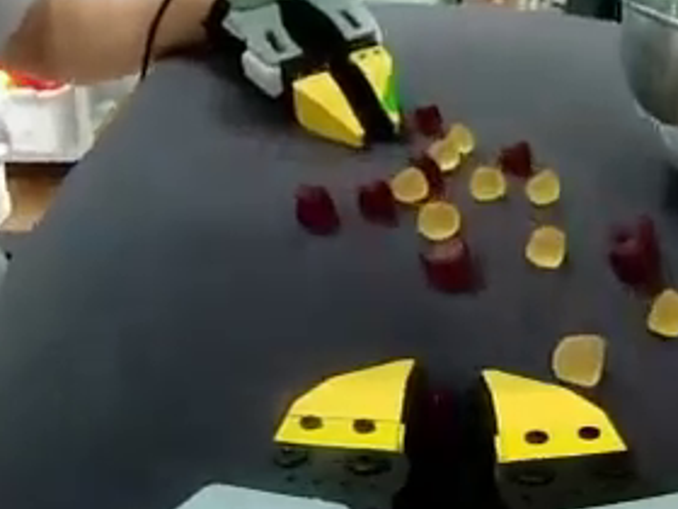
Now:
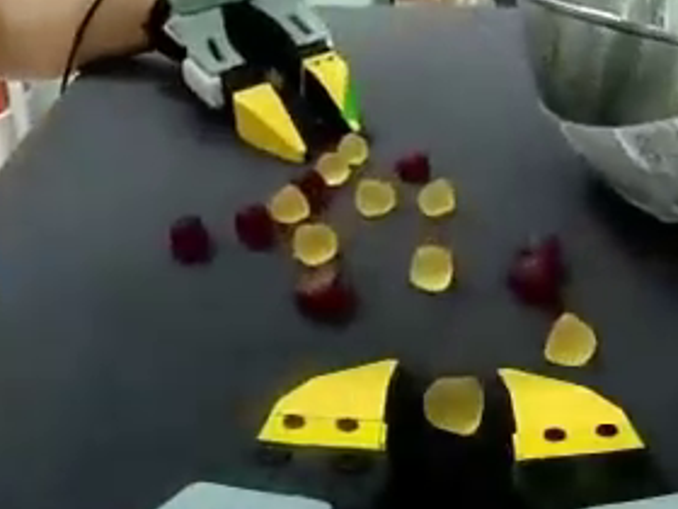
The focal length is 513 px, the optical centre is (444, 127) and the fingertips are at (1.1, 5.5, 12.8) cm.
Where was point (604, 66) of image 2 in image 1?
out of view
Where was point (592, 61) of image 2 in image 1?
out of view
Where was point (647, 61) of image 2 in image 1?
out of view
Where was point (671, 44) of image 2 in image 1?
out of view
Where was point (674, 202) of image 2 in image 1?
out of view
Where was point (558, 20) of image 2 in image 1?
[665, 32]
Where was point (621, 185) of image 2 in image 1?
out of view
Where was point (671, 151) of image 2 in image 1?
out of view
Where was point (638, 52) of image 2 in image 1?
out of view
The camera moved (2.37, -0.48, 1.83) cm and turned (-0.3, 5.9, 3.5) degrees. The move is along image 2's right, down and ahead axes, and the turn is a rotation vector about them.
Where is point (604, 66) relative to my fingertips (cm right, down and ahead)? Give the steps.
In image 1: out of view, so can't triangulate
Depth by eye ≈ 16.0 cm
Right of the camera ≈ 5.2 cm
Down from the camera ≈ -2.0 cm
From the fingertips = (right, down, depth) − fingertips = (5.2, -2.0, 16.0) − (1.1, 5.5, 12.8) = (4.1, -7.5, 3.2) cm
Between the fingers? no
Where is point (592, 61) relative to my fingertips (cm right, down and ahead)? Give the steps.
In image 1: out of view, so can't triangulate
Depth by eye ≈ 16.5 cm
Right of the camera ≈ 4.9 cm
Down from the camera ≈ -2.2 cm
From the fingertips = (right, down, depth) − fingertips = (4.9, -2.2, 16.5) − (1.1, 5.5, 12.8) = (3.8, -7.7, 3.7) cm
Between the fingers? no
